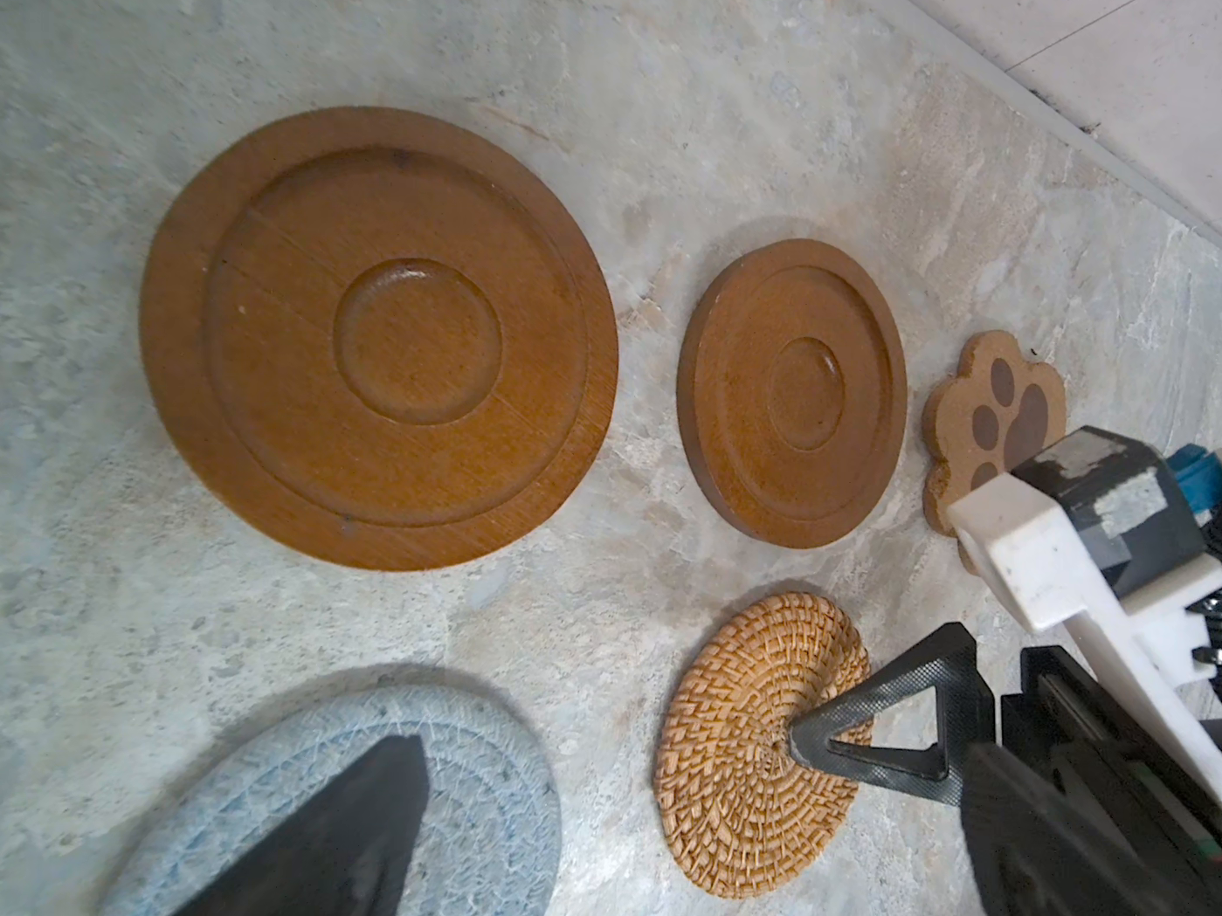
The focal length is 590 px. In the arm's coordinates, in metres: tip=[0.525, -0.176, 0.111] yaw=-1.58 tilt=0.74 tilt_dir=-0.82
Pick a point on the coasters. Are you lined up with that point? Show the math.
Coasters: pixel (995, 412)
Where the gripper would land if it went straight down: (508, 615)
Error right in the image ≈ 0.242 m
Error up in the image ≈ 0.060 m
Image right, in the arm's axes = (cos(yaw), sin(yaw)) = (cos(-1.58), sin(-1.58)) = (-0.009, -1.000)
Image up, in the arm's axes = (-sin(yaw), cos(yaw)) = (1.000, -0.009)
Move = error right × image right + error up × image up = 0.242 × (-0.009, -1.000) + 0.060 × (1.000, -0.009) = (0.058, -0.243) m
Goal = tip + move = (0.525, -0.176) + (0.058, -0.243) = (0.583, -0.419) m
Length of the move = √(0.058² + (-0.243)²) = 0.250 m
Lined up (within 0.02 m)? 0.250 ≥ 0.02, so no
